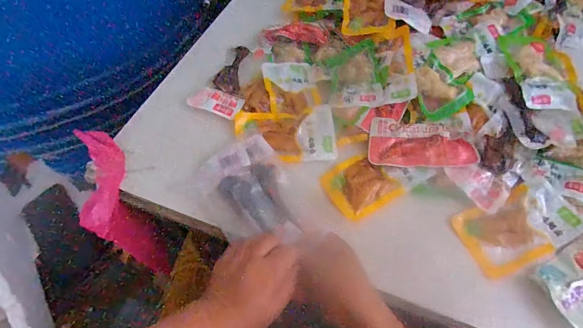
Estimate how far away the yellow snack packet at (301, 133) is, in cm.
47.6
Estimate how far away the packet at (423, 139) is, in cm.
46.2
